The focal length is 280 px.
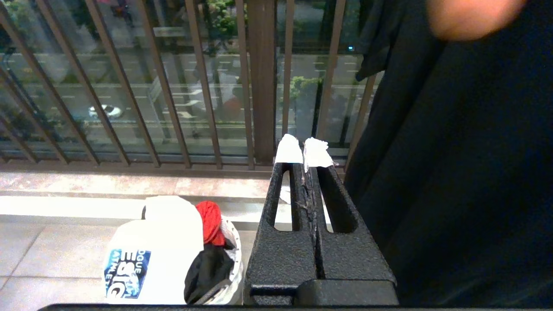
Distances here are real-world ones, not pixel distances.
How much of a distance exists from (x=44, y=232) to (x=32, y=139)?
18.54 inches

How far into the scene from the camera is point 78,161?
3.788 ft

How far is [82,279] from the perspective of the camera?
114.8 cm

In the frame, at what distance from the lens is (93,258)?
1.206 m

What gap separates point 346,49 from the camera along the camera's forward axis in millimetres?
792

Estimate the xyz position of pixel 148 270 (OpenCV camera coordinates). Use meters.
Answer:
(-0.370, 0.332, 0.801)

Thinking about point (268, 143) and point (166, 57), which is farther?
point (268, 143)

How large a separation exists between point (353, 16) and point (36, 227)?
159.6cm

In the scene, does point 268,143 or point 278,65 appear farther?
point 268,143

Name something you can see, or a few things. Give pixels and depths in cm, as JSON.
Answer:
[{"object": "white garment", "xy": [160, 241], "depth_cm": 84.7}, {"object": "basket", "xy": [233, 259], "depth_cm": 88.9}]

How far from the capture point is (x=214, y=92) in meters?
0.922

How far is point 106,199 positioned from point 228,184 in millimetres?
533

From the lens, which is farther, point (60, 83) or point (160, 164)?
point (160, 164)

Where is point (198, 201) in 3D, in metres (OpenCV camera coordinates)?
(-0.320, 0.186, 1.129)

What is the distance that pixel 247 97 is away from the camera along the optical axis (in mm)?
914

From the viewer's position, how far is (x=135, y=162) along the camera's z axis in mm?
1157

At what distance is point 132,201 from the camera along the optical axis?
1.190 m

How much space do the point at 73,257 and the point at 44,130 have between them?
1.855 ft
